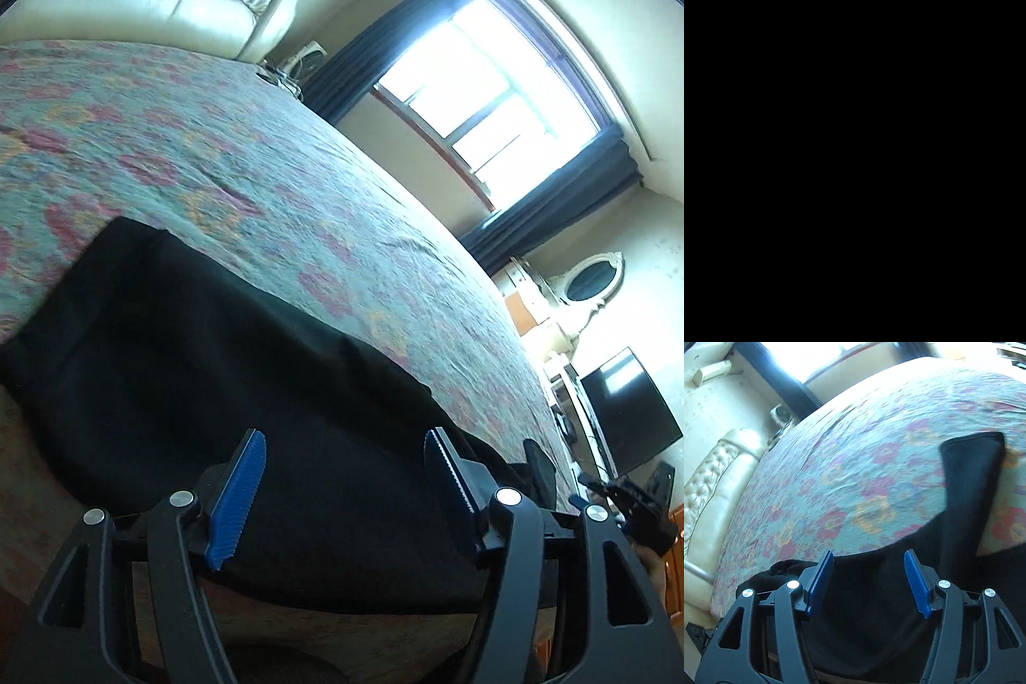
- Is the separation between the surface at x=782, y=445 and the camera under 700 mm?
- no
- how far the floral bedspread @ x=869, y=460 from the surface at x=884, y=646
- 348 mm
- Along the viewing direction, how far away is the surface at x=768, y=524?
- 510 mm
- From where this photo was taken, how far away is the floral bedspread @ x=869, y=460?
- 352 mm
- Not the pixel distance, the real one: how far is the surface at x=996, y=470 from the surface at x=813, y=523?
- 356 mm
